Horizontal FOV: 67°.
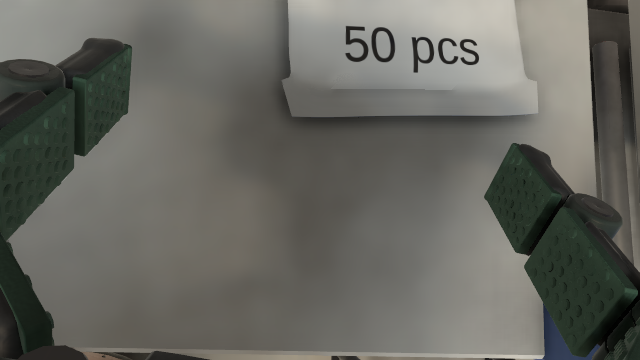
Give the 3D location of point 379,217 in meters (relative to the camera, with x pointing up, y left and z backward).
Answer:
(-0.017, -0.027, -0.225)

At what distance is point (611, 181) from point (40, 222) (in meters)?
0.656

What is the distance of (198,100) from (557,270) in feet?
0.522

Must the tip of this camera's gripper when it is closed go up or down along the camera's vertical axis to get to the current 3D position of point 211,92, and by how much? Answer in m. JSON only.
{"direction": "up", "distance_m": 0.022}

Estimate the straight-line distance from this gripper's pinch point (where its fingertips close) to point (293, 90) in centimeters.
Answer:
5.6

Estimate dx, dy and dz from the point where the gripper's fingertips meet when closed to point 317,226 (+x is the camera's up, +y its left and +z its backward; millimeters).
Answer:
(-38, 2, -50)

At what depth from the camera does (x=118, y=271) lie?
0.665ft

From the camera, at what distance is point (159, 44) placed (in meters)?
0.221

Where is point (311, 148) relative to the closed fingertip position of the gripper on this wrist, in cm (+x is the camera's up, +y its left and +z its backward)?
(-0.3, 0.5, -5.5)

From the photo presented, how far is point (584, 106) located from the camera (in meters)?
0.253

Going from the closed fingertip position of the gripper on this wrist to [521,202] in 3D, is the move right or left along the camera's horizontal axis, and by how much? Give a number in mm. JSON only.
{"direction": "right", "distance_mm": 65}

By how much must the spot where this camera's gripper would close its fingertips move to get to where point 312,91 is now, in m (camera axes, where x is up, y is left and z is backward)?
(0.023, 0.004, -0.052)

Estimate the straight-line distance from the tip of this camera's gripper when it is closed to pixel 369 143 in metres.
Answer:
0.064

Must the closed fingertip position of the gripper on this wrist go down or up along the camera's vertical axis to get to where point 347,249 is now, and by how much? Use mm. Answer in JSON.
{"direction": "down", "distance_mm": 49}

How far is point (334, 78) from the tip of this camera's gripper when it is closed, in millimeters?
61

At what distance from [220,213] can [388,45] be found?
10.9 centimetres

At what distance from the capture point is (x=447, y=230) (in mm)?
230

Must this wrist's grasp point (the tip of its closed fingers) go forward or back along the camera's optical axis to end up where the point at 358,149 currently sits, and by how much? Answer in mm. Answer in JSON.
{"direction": "forward", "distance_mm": 59}

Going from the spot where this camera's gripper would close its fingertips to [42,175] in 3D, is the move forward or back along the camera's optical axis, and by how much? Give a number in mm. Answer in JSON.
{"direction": "back", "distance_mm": 53}

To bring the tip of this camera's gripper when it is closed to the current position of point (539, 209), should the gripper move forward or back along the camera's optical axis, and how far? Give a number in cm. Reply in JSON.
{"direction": "back", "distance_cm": 1.9}
